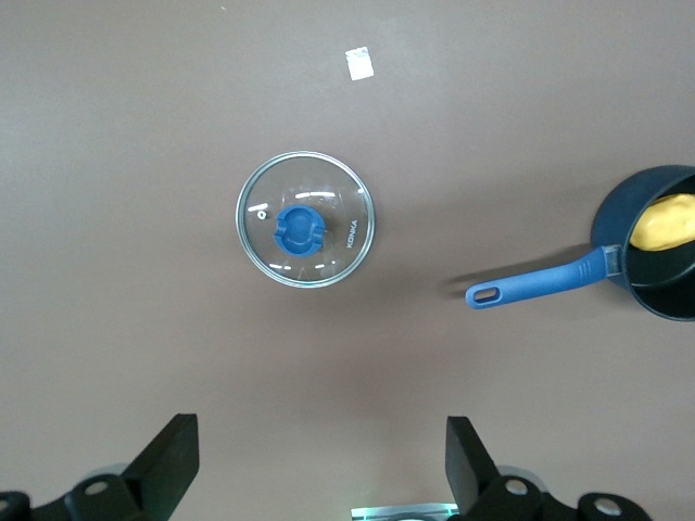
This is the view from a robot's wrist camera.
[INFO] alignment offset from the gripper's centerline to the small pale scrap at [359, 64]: right: 0.02 m, up: 0.26 m
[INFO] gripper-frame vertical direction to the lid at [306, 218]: up
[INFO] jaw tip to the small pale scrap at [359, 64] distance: 0.43 m
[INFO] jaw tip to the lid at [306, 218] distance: 0.34 m
